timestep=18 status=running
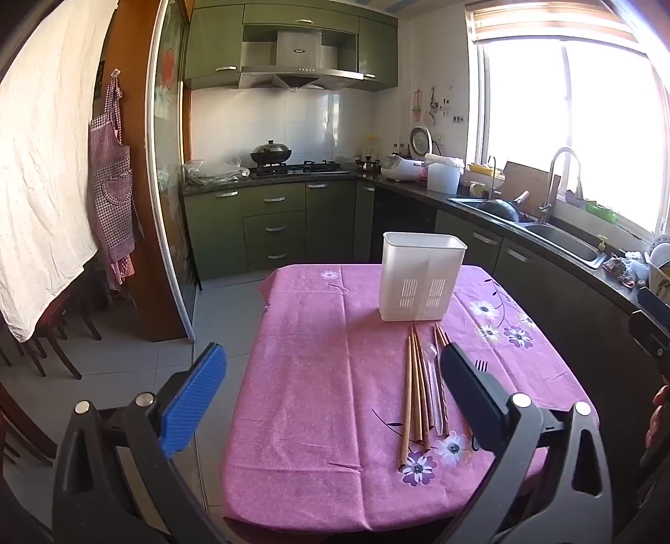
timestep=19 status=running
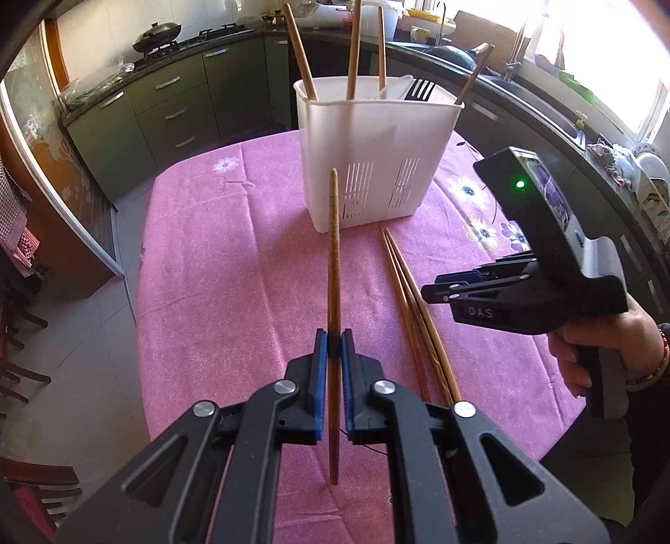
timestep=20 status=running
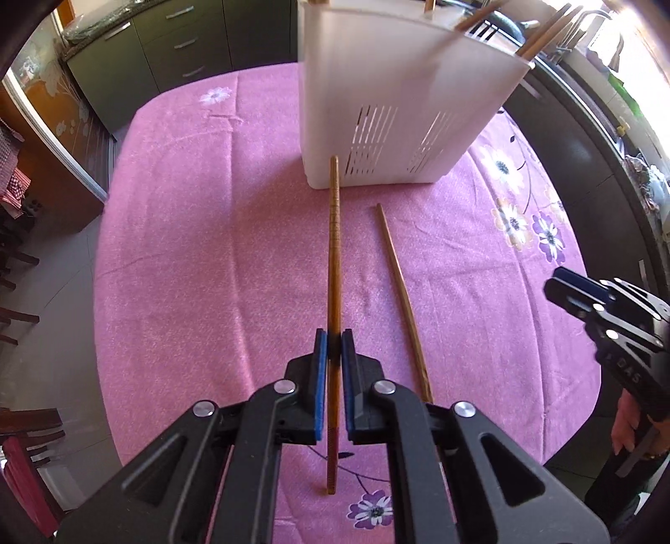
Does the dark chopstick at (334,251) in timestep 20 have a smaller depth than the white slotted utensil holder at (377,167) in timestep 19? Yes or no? yes
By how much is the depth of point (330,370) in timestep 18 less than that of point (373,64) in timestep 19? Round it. 0.4 m
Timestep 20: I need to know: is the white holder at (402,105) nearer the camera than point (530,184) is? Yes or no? yes
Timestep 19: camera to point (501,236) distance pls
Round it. 0.3 m
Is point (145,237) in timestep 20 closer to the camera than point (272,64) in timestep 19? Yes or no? yes
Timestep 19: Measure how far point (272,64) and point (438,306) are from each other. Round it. 1.7 m
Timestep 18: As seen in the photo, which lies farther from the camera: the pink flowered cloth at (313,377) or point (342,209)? point (342,209)
